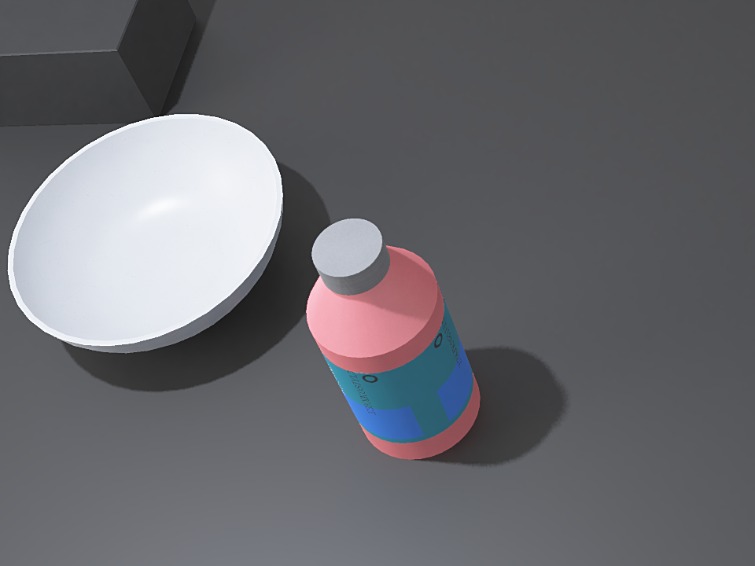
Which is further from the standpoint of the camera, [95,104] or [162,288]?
[95,104]

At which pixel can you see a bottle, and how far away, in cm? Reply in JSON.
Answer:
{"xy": [390, 342], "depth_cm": 62.0}

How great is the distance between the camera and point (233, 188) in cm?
80.4

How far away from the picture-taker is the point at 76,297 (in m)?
0.790

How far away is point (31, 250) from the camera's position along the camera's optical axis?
79.0 cm

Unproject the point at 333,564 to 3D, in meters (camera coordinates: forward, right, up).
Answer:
(0.668, -0.020, -0.126)

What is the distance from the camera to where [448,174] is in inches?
31.01

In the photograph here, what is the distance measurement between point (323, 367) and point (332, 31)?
238 mm

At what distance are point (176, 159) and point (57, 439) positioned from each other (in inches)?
6.61

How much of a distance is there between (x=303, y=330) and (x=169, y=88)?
0.212m

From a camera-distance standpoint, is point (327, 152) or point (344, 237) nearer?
point (344, 237)

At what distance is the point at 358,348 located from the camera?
62.2cm

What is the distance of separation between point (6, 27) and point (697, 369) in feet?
1.464

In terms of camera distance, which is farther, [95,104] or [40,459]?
[95,104]

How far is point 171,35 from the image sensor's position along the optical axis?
88.6cm

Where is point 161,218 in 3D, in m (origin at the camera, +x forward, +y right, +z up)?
(0.818, -0.118, 0.036)

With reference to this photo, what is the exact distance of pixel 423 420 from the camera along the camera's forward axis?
26.16 inches

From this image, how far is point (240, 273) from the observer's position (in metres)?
0.777
